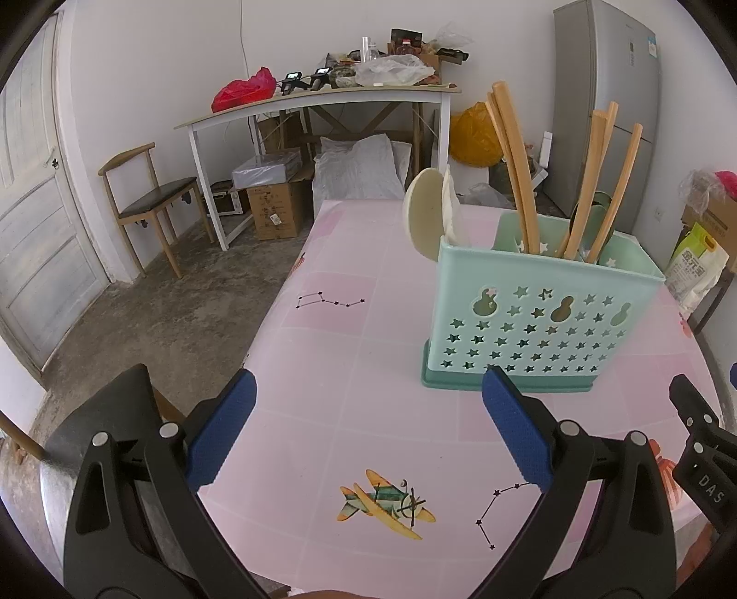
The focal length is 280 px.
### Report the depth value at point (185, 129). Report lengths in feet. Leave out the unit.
4.5

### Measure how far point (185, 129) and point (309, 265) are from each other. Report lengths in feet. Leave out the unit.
6.1

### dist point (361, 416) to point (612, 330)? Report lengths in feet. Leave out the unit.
0.7

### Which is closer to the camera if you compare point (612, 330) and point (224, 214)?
point (612, 330)

